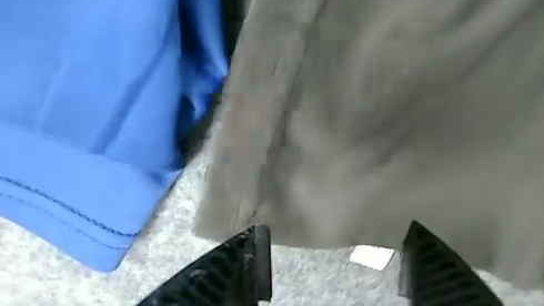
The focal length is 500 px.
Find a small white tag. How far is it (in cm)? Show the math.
Location: (372, 257)
Edge pixels: (351, 254), (389, 260)
Size in pixels = √((389 − 351)² + (260 − 254)²) = 38 px
Physical size ≈ 1.5 cm
Distance from the camera = focal length × physical size / size in pixels = 500 × 1.5 / 38 = 19.7 cm
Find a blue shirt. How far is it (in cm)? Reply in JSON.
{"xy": [86, 55], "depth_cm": 11.8}
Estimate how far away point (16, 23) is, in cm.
11.3
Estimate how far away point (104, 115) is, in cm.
12.9
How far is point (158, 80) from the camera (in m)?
0.127
